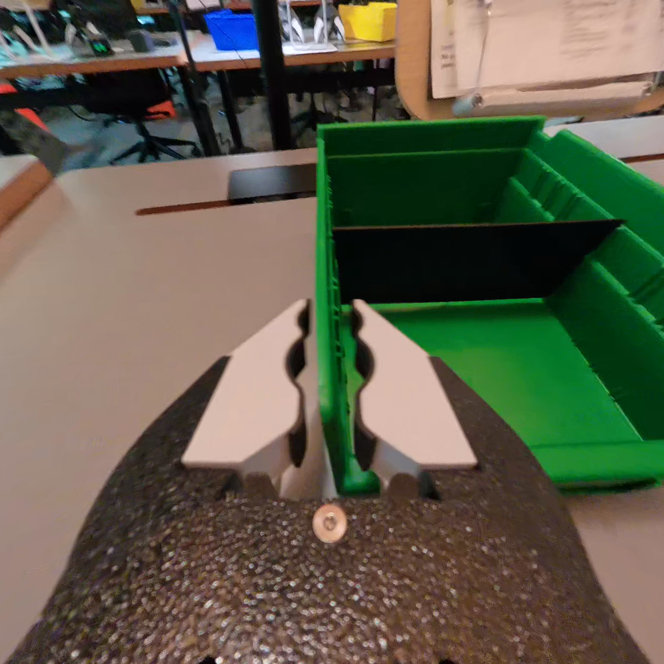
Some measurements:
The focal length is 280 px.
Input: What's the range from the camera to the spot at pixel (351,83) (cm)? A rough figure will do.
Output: That's 131 centimetres.
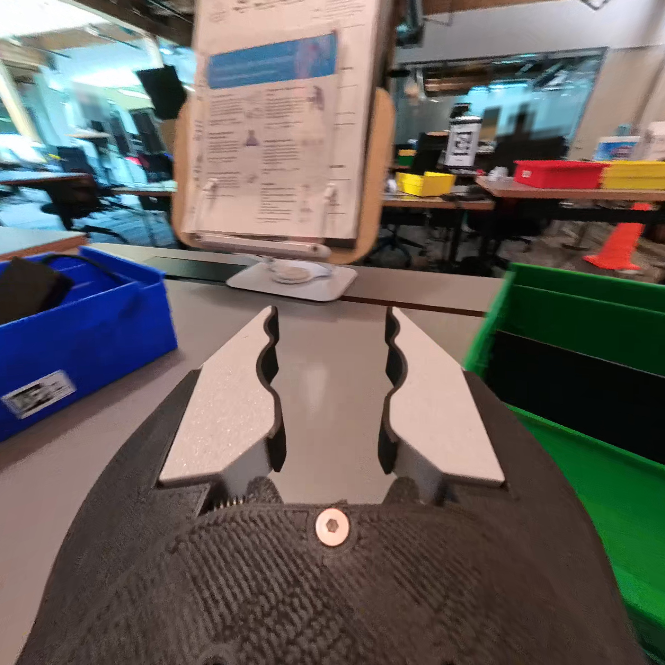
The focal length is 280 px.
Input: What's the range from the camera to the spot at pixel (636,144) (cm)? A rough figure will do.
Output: That's 160 centimetres.
